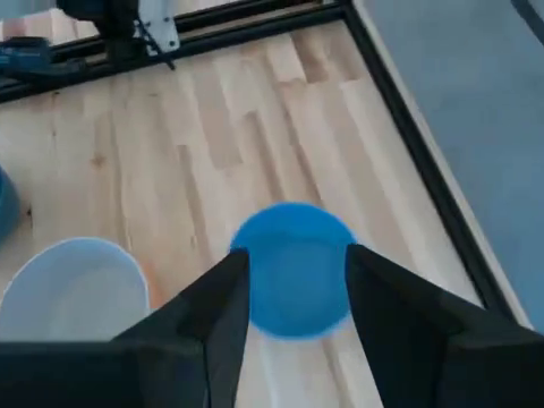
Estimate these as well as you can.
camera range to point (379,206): 50 cm.
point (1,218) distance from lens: 44 cm.
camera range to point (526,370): 4 cm.
